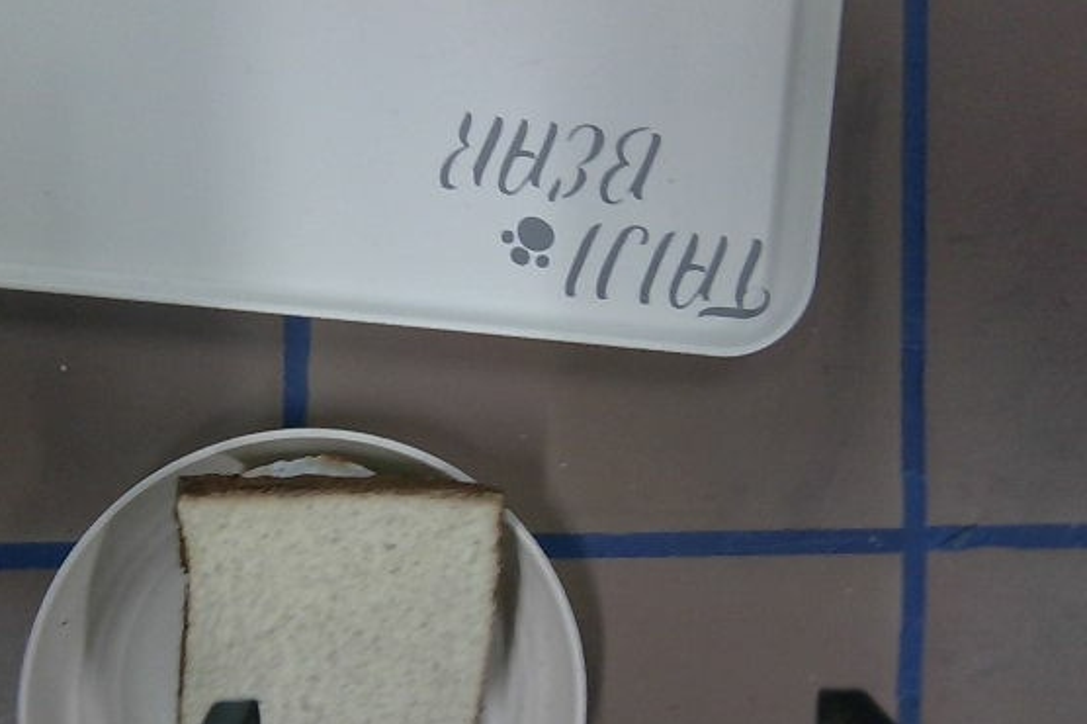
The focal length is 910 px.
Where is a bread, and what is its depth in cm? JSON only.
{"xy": [341, 593], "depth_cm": 30.2}
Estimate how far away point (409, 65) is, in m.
0.35
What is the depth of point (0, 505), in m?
0.34
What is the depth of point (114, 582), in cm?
33.0
